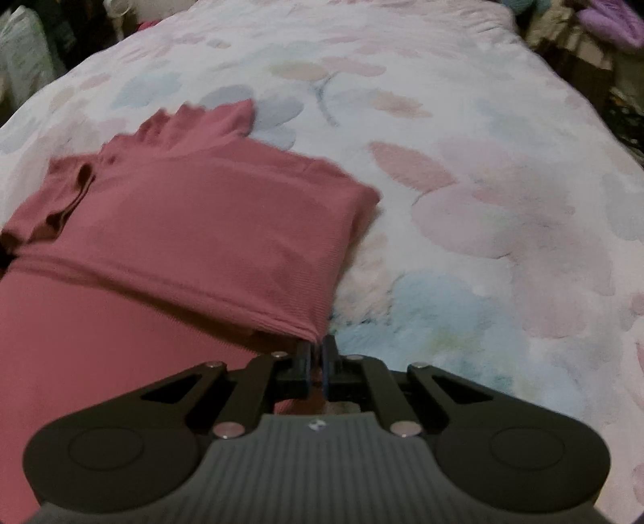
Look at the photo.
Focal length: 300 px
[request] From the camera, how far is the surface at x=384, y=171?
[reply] 9.6 inches
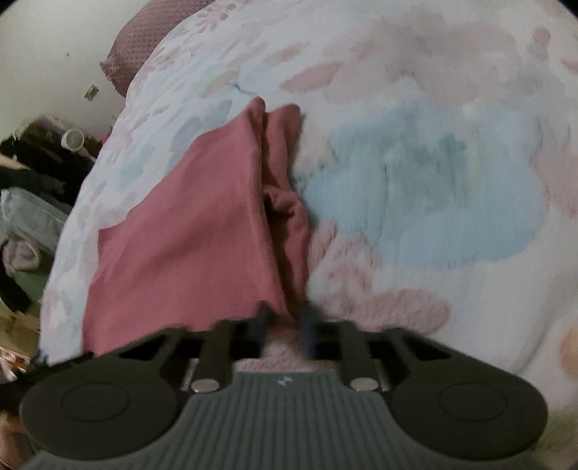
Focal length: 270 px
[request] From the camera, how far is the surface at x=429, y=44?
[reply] 7.5 inches
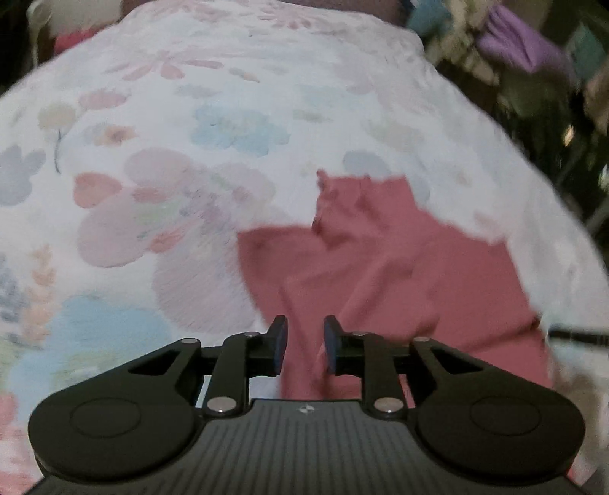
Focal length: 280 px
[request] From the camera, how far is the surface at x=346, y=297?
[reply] 9.5 inches
